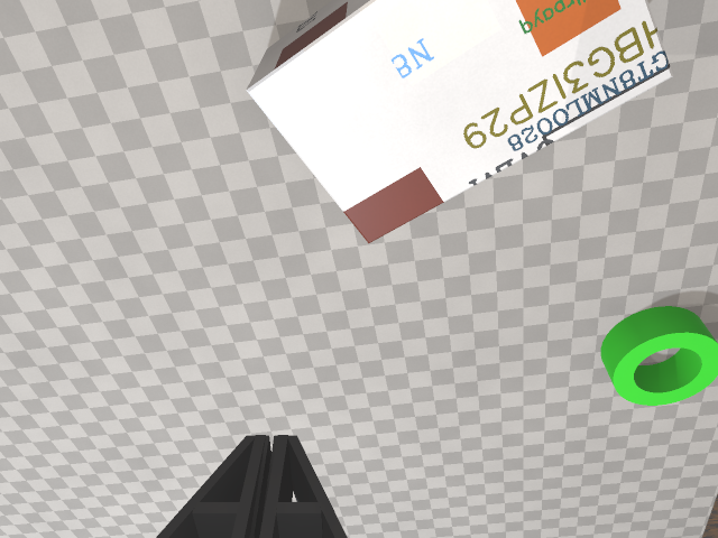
The distance from the camera to the box at <447, 91> is 17.1 cm.
Measured from the camera, the surface at <223, 72> is 21.4 cm away.
From the viewpoint of this photo, the surface at <463, 128> is 17.8 cm away.
In this photo, of the surface at <548, 413> and the surface at <145, 159>, the one closer to the camera is the surface at <145, 159>.
The surface at <346, 415> is farther from the camera than the surface at <121, 268> by 6.2 cm.
The depth of the surface at <239, 220> is 25.3 cm.
